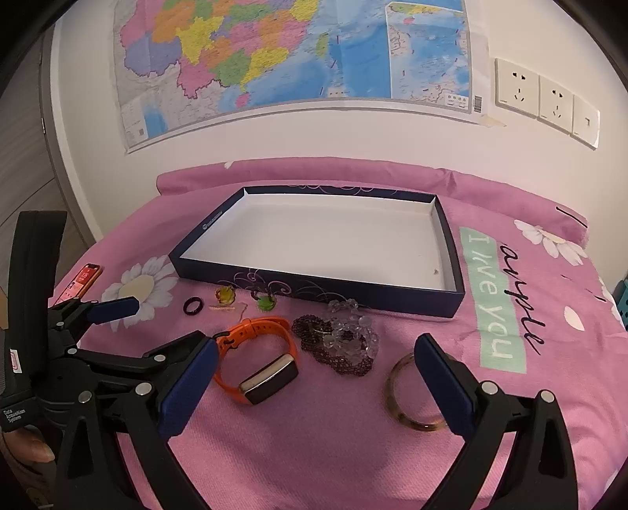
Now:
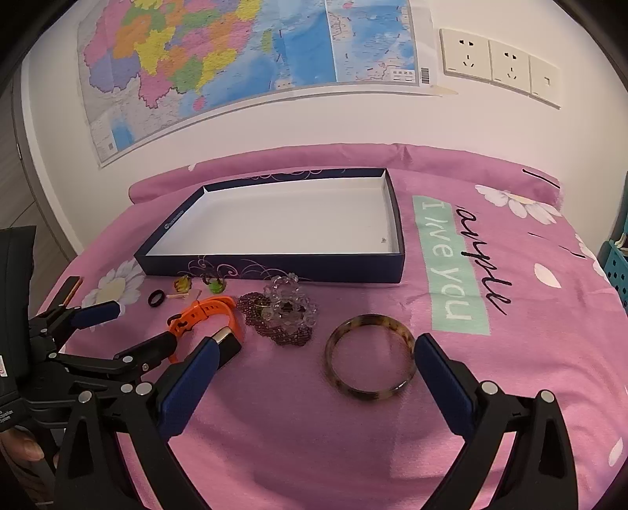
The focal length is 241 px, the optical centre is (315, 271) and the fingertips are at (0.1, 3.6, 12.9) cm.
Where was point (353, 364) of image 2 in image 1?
[412, 397]
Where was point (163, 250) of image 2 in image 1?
[199, 252]
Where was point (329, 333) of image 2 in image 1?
[391, 366]
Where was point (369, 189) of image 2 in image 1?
[417, 214]
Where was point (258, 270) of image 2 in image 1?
[316, 292]
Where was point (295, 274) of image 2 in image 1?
[355, 301]
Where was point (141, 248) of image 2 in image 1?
[176, 249]
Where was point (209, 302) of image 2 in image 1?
[261, 322]
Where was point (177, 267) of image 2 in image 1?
[220, 276]
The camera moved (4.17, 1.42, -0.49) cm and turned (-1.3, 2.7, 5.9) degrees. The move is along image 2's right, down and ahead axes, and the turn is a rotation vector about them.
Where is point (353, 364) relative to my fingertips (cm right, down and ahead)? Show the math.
Match in image 1: (412, 397)
Lens distortion: too large to triangulate
Depth by eye ≈ 14.7 cm
Right of the camera ≈ 2.5 cm
Down from the camera ≈ 6.0 cm
From the fingertips = (right, down, depth) − fingertips = (2.5, 6.0, 14.7) − (0.1, 3.6, 12.9) = (2.4, 2.4, 1.8) cm
Between the fingers? no
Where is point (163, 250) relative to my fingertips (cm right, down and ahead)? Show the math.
Match in image 1: (199, 252)
Lens distortion: too large to triangulate
Depth by eye ≈ 27.7 cm
Right of the camera ≈ -20.4 cm
Down from the camera ≈ -2.9 cm
From the fingertips = (right, down, depth) − fingertips = (-20.4, -2.9, 27.7) − (0.1, 3.6, 12.9) = (-20.5, -6.5, 14.8) cm
Between the fingers? no
